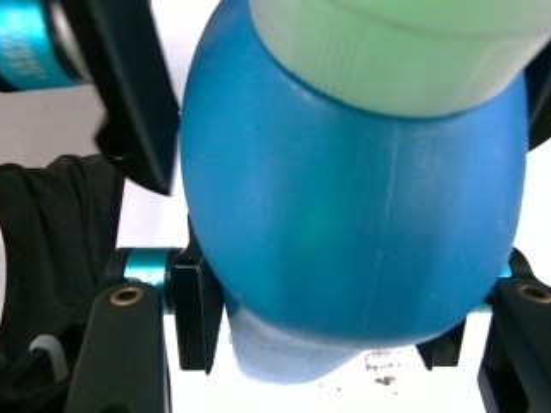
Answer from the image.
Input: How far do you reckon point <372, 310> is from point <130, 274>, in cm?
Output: Around 5 cm.
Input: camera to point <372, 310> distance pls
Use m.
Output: Around 0.05 m.
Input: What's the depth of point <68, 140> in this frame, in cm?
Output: Around 124 cm.
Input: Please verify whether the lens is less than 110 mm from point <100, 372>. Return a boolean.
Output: True
